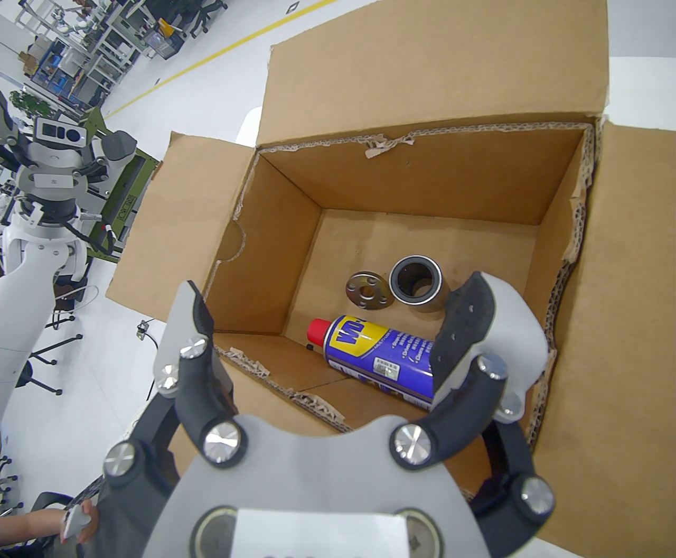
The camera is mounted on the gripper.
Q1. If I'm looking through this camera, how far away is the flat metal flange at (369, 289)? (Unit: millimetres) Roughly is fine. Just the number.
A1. 324

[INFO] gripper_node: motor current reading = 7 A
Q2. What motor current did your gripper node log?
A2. The gripper node logged a motor current of 7 A.

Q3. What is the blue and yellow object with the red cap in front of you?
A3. It is a WD-40 spray can.

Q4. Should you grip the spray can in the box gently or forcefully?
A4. Gently

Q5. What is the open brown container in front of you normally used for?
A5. Packing and shipping goods

